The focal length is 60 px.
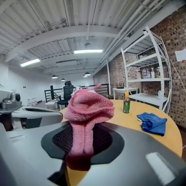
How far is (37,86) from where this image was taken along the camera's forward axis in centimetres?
379.7

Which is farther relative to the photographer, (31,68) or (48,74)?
(48,74)

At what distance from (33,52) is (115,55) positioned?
4289mm

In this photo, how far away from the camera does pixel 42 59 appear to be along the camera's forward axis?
106.33 inches

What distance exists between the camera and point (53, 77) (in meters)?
4.309

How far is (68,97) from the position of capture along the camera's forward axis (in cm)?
219.4

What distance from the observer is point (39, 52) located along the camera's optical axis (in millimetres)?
1962

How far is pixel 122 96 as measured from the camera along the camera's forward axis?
2782mm

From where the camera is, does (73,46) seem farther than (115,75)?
No

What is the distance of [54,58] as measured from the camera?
285.7 cm

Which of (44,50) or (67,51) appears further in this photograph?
(67,51)

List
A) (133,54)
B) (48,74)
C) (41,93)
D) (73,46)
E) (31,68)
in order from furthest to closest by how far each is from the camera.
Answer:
1. (48,74)
2. (41,93)
3. (31,68)
4. (73,46)
5. (133,54)

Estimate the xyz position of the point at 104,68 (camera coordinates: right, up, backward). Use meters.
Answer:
(0.913, 1.891, -4.484)

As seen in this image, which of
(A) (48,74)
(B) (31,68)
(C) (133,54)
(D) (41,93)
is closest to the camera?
(C) (133,54)

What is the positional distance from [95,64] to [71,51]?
269.2cm

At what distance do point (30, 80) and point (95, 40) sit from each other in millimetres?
5032

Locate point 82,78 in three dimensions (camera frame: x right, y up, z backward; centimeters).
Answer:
(-92.2, 138.3, -538.1)

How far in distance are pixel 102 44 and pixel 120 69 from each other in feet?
5.114

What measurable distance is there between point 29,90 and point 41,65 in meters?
2.175

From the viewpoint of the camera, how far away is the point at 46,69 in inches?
170.20

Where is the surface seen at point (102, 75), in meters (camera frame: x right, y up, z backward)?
(0.844, 1.458, -4.992)

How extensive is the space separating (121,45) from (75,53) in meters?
2.477

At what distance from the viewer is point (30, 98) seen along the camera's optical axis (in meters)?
2.896
